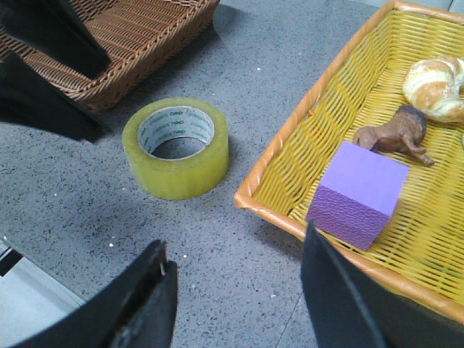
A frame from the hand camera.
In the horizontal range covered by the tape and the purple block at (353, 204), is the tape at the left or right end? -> left
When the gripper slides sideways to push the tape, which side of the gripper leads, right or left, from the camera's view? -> left
